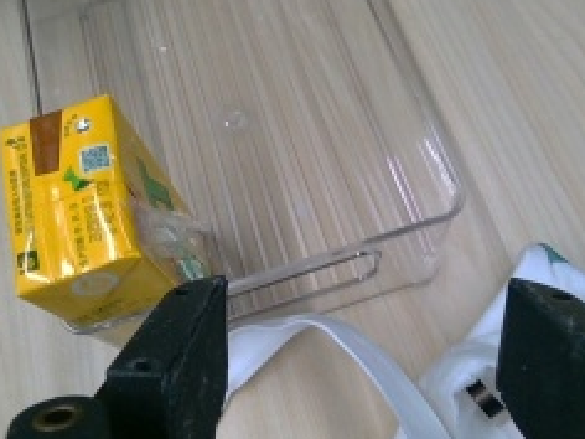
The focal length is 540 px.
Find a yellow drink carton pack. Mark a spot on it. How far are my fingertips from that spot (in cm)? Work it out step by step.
Where the fingertips would meet: at (353, 316), depth ~ 11.2 cm
Yellow drink carton pack: at (102, 226), depth ~ 16.4 cm
Forward = object depth - fingertip depth = 16.4 - 11.2 = 5.2 cm
Right of the fingertips ~ -7.2 cm
Down from the fingertips ~ -2.3 cm
Total distance = sqrt(forward**2 + right**2 + down**2) = sqrt(5.2**2 + (-7.2)**2 + (-2.3)**2) = 9.2 cm
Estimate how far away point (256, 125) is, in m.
0.308
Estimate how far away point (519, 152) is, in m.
0.284
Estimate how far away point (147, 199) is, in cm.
19.4
